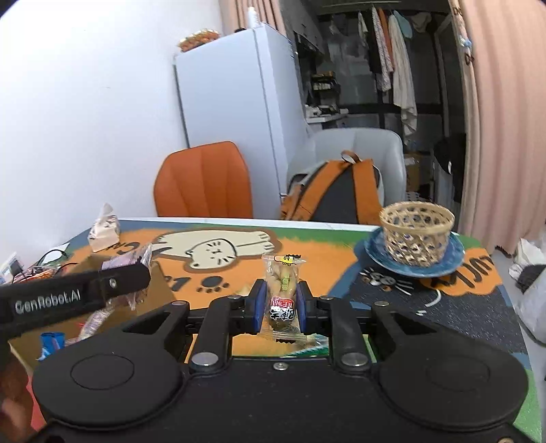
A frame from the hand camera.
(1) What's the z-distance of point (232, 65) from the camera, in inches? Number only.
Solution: 39.9
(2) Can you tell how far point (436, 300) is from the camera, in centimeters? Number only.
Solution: 28.3
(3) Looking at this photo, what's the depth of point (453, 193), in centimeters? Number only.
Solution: 143.4
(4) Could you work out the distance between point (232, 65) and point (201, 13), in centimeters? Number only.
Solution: 75.3
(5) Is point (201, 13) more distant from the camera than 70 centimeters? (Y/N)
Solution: Y
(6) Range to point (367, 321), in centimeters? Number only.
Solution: 8.8
